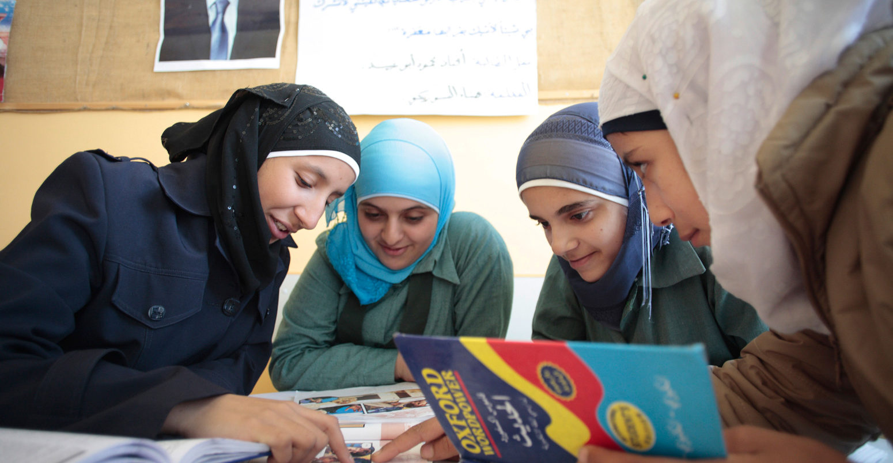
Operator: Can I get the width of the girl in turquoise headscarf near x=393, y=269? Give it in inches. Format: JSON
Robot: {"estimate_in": 16.3}
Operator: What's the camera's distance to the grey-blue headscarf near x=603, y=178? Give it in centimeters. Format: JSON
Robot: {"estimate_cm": 94.1}
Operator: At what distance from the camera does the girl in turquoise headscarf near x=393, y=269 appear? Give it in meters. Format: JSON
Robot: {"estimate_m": 1.222}
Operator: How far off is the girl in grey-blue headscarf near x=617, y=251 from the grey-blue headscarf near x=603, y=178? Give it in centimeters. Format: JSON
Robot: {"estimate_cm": 12.5}
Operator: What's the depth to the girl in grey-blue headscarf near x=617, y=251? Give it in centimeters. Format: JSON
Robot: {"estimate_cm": 97.4}
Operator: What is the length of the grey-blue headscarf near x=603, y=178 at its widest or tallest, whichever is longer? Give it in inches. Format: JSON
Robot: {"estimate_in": 13.3}
